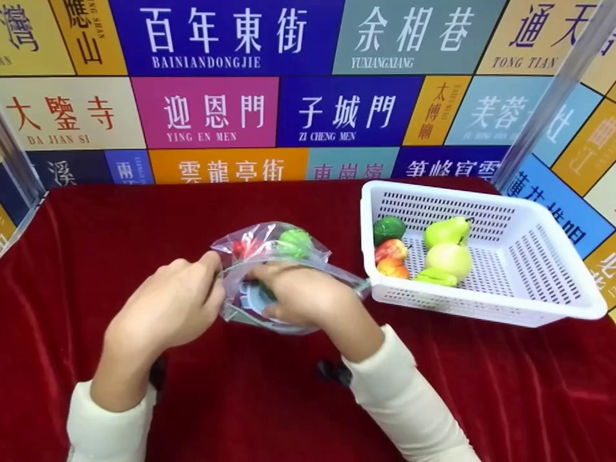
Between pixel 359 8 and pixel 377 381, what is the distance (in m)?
0.614

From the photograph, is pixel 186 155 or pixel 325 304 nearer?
pixel 325 304

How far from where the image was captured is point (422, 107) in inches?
31.56

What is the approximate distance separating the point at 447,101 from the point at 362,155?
20.8cm

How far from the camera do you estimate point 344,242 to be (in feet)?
2.334

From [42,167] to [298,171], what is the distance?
613 mm

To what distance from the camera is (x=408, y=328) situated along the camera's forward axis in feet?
1.948

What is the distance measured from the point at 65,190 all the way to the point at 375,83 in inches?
29.33

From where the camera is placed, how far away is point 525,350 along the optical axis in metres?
0.588

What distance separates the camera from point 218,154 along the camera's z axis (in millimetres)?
792

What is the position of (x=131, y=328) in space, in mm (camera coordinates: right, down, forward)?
(-153, 85, 275)

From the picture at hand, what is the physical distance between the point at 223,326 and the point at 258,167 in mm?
426

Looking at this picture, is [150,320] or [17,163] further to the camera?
[17,163]

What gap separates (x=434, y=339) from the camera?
582mm

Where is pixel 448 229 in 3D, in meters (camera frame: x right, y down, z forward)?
(0.260, -0.002, 0.678)

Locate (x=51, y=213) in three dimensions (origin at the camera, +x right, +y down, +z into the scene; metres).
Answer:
(-0.556, -0.038, 0.666)

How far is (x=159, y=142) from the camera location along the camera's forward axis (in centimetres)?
74.1

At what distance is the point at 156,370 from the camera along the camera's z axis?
36.4 cm

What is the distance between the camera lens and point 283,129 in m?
0.776

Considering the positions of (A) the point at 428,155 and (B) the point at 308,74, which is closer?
(B) the point at 308,74

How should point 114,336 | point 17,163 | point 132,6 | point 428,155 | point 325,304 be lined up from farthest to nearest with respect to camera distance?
point 428,155
point 17,163
point 132,6
point 325,304
point 114,336

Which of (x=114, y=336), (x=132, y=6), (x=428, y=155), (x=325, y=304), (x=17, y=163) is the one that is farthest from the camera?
(x=428, y=155)

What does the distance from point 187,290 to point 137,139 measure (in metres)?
0.567
